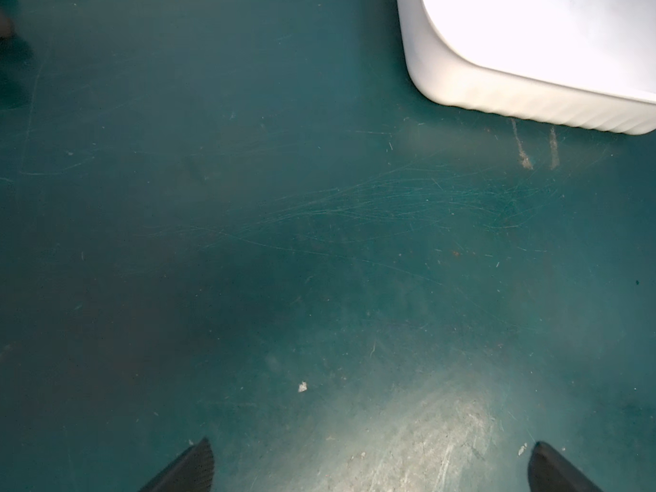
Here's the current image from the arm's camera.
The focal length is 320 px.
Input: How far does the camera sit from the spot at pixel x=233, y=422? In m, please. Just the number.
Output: 0.212
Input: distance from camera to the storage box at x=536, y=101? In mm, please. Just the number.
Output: 290
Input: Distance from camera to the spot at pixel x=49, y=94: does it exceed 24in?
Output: no
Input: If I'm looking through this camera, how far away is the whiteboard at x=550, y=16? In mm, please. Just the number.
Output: 318
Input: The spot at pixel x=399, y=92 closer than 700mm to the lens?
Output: yes
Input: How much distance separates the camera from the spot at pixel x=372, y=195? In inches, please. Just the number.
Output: 10.6
